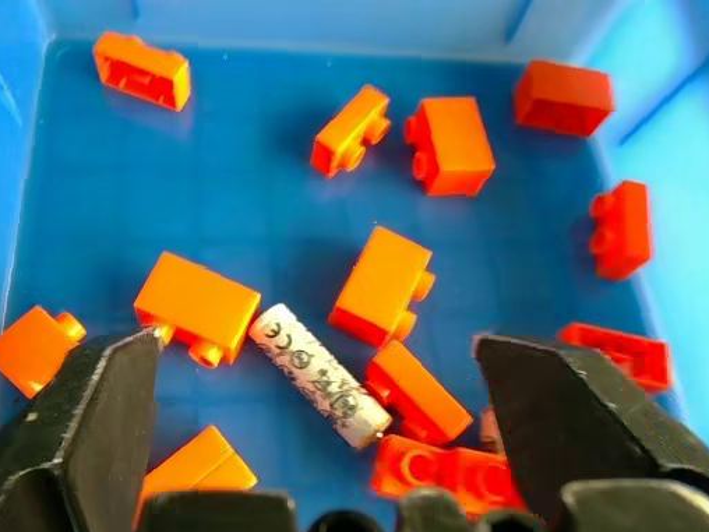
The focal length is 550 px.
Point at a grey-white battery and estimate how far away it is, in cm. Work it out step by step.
Pixel: (310, 366)
Endpoints: (261, 315), (376, 436)
Apparent size = √((376 − 261)² + (436 − 315)²) = 167 px
True size ≈ 4.7 cm
Depth = focal length × true size ÷ apparent size = 550 × 4.7 ÷ 167 = 15.5 cm
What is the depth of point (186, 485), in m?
0.14
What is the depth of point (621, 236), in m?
0.18
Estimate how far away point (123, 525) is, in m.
0.08
